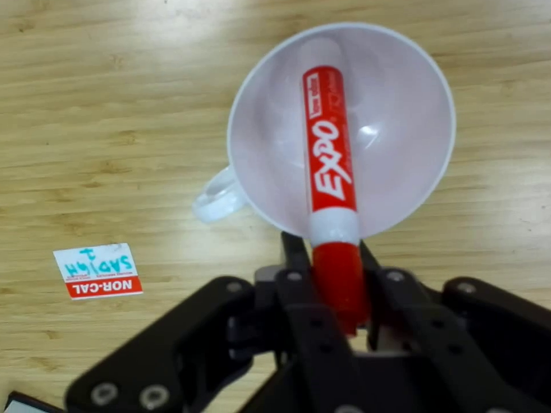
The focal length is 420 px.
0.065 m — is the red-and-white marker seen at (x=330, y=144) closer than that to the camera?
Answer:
no
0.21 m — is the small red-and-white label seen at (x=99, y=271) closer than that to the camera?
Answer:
no
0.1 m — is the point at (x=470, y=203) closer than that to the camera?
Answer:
no
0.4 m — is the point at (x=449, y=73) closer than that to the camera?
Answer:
yes
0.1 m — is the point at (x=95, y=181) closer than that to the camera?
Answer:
no
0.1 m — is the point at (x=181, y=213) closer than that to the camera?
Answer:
no
